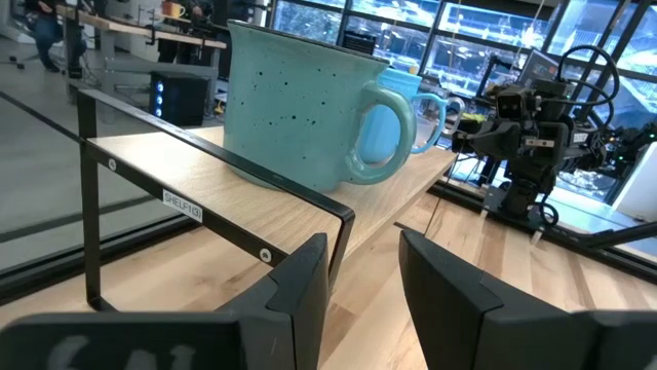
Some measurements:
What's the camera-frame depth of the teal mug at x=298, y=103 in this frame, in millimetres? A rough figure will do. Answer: About 198 mm.
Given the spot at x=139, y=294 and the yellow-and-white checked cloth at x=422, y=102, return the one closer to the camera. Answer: Can't see any yellow-and-white checked cloth.
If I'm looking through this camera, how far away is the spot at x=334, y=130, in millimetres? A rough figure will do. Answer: About 210 mm.
